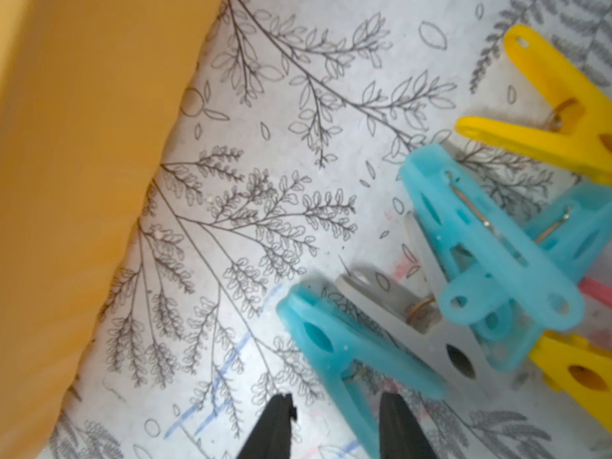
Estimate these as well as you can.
To point right at the grey clothespin at pixel (444,344), the image-frame shift for the gripper is up.
The teal clothespin at pixel (334,342) lies roughly 1.8cm from the fingertips.
For the fingers to line up with the grey clothespin at pixel (444,344), the hand should shift 3.1cm right.
Projected onto the approach axis, the distance from the fingertips to the grey clothespin at pixel (444,344) comes to 1.0cm.
